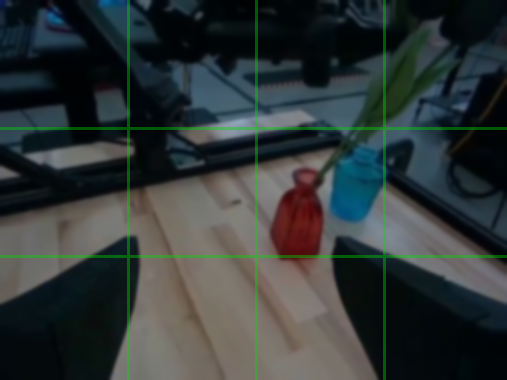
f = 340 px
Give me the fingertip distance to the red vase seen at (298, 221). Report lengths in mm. 317 millimetres
